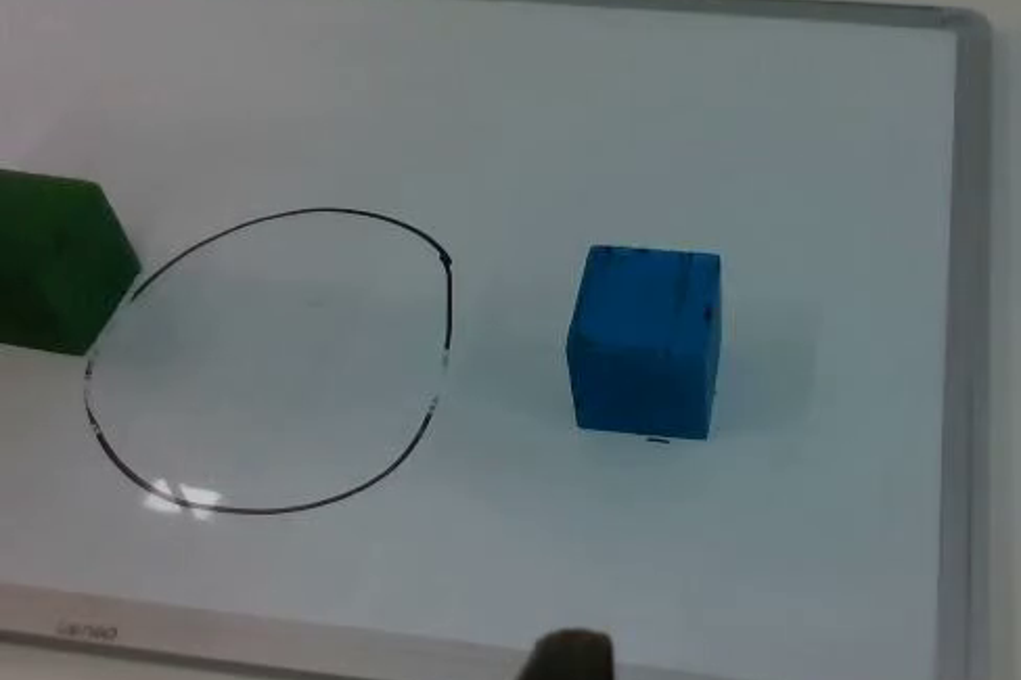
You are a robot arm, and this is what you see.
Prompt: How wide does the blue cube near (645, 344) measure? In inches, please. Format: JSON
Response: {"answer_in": 2.1}

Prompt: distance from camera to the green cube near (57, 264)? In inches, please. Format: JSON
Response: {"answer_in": 19.2}

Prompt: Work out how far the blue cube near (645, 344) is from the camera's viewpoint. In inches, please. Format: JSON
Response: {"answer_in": 17.1}

